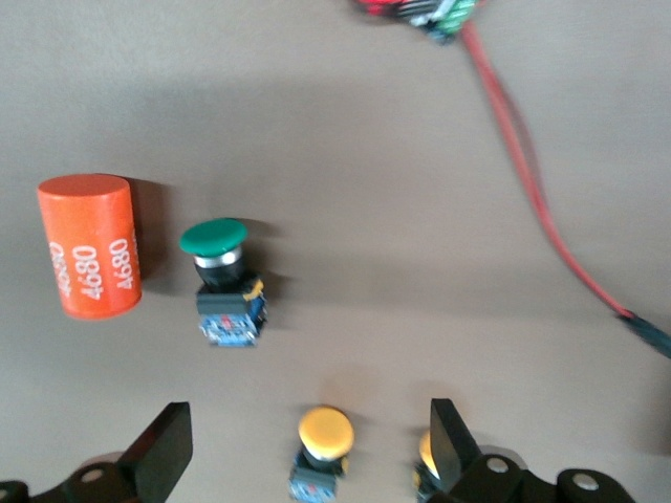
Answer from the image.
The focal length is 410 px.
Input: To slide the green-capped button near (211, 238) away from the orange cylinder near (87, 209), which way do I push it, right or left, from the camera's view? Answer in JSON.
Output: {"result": "right"}
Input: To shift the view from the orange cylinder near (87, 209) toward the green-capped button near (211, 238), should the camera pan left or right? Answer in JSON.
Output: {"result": "right"}
